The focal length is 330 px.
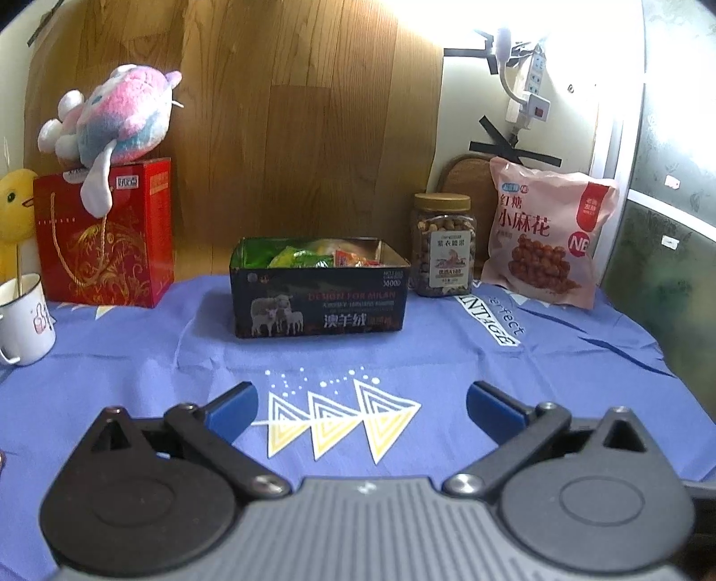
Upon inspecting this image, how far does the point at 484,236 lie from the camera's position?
0.56 meters

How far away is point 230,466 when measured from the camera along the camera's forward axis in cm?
6.4

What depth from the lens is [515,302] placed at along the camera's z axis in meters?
0.48

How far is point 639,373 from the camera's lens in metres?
0.35

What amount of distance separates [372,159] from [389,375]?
1.093ft

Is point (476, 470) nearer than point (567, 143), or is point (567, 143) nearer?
point (476, 470)

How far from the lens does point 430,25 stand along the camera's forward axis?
1.236 ft

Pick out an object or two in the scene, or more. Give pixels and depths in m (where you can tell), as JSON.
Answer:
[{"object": "tan lid", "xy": [443, 202], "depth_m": 0.455}, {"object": "pink snack bag", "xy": [547, 239], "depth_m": 0.470}, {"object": "white mug", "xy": [23, 320]}, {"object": "dark open tin", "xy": [320, 308], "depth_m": 0.361}, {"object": "red gift box", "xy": [105, 232], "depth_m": 0.319}, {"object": "yellow plush", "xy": [15, 211]}]

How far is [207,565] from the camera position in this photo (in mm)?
36

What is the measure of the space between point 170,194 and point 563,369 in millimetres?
600

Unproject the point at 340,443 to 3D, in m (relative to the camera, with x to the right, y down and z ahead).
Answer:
(-0.021, 0.106, 0.246)

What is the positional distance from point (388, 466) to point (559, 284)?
425mm

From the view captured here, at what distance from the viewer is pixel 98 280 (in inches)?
13.46

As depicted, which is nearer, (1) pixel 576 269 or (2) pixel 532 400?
(2) pixel 532 400

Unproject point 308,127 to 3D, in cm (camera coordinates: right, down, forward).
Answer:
(-8.6, -26.4, 43.1)

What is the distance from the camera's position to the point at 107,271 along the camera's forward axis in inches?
13.46

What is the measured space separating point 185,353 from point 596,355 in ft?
1.67

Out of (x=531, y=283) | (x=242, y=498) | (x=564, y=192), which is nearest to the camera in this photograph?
(x=242, y=498)
